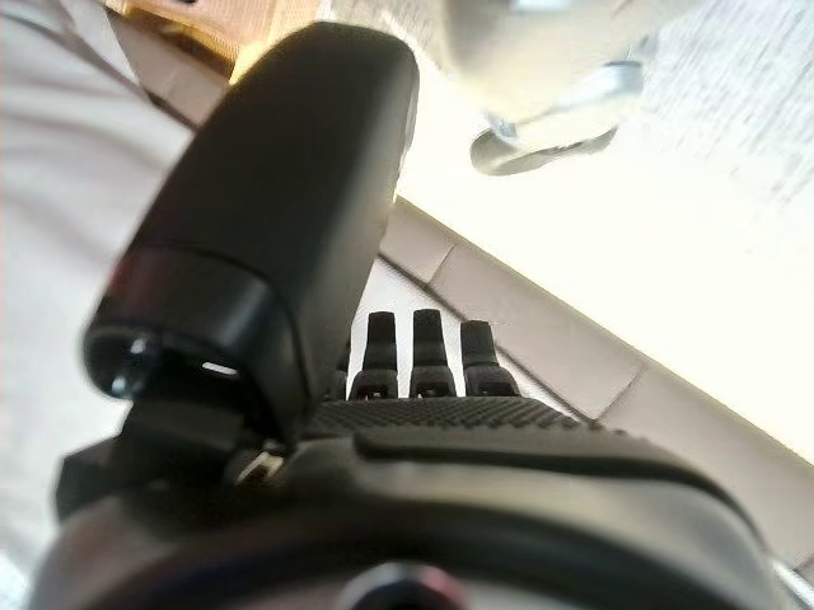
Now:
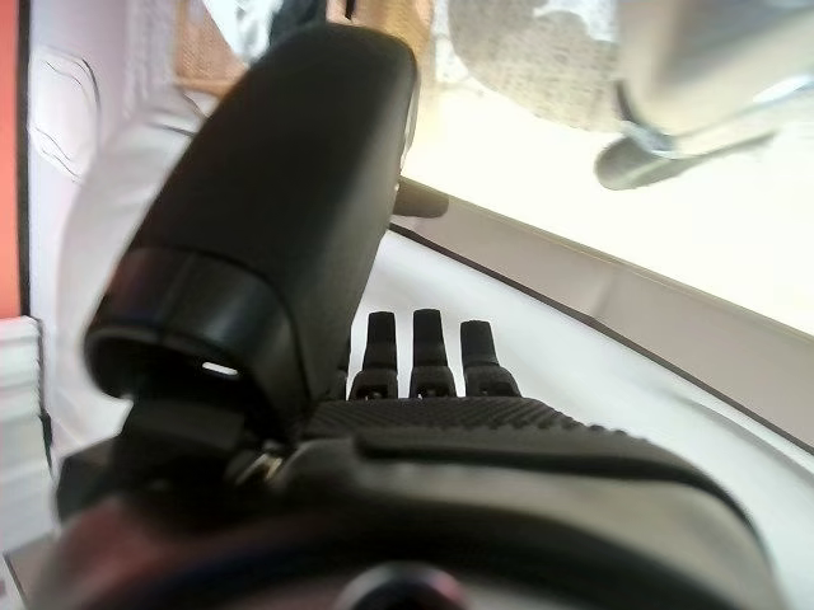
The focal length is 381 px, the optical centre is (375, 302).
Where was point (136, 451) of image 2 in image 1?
on the gripper
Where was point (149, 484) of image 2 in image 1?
on the gripper
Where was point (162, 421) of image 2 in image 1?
on the gripper
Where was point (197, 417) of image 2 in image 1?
on the gripper
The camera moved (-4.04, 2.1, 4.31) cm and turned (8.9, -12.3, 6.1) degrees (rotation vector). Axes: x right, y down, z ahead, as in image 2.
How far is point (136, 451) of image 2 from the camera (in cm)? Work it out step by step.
Same point in image 1: it moves with the camera, so can't triangulate
Estimated depth ≈ 5.2 cm
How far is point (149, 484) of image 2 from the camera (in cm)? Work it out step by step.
Same point in image 1: it moves with the camera, so can't triangulate
Estimated depth ≈ 5.3 cm
